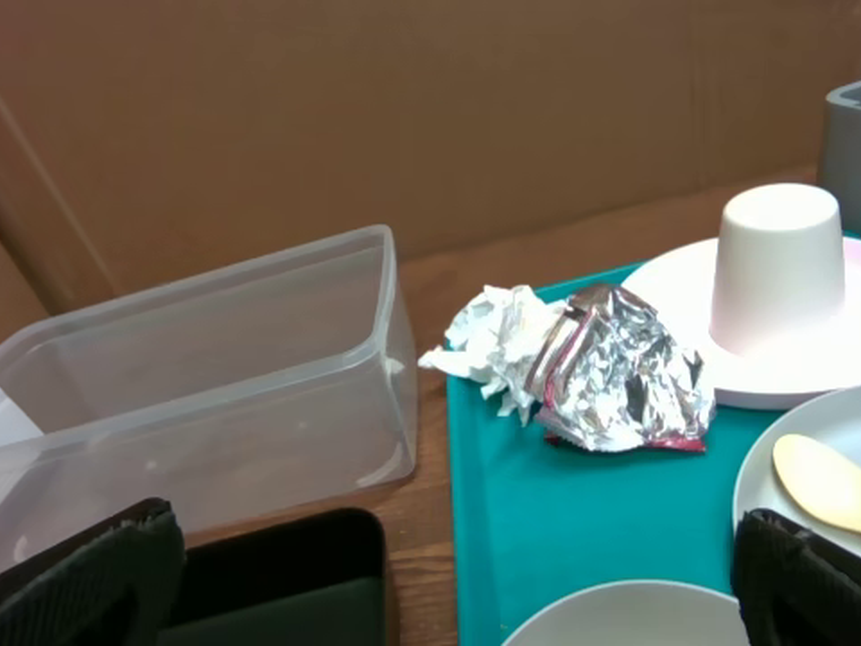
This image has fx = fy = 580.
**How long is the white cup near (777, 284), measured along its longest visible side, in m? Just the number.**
0.095

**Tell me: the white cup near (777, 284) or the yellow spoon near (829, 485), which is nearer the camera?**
yellow spoon

